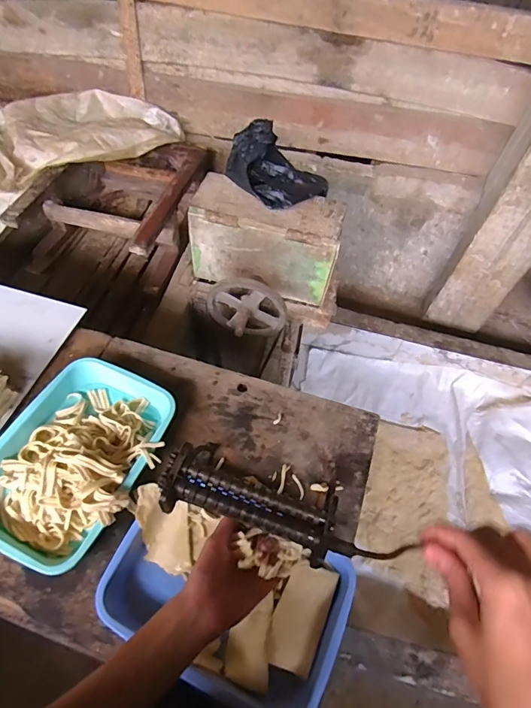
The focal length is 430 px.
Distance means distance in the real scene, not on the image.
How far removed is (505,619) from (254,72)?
163.6cm

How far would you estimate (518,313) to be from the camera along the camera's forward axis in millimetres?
2034

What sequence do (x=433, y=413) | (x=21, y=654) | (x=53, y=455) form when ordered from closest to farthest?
(x=53, y=455)
(x=21, y=654)
(x=433, y=413)

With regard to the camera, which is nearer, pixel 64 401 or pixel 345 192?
pixel 64 401

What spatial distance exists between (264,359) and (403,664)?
0.87 m

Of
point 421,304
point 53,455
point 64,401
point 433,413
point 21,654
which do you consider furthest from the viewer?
point 421,304

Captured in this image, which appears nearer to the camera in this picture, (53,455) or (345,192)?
(53,455)

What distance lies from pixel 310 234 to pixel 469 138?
98.4 cm

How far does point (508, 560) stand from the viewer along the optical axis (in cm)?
29.8

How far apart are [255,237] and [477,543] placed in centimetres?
80.0

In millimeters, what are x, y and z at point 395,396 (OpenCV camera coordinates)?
(516, 169, 1708)

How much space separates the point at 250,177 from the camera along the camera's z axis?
93.8 centimetres

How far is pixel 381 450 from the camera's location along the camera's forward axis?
1.55m

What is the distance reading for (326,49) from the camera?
1354 millimetres

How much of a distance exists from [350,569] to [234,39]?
1.55m

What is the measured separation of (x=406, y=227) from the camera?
1.73 metres

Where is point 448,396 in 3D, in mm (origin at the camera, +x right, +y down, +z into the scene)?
(730, 169, 1711)

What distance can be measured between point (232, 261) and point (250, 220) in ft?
0.46

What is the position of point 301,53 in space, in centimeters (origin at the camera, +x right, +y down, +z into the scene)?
(11.6, -95.7, 136.6)

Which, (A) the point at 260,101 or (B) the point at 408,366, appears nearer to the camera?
(A) the point at 260,101

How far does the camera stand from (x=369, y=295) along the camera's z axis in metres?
2.05

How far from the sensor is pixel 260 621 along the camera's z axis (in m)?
0.57

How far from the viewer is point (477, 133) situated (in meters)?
1.49
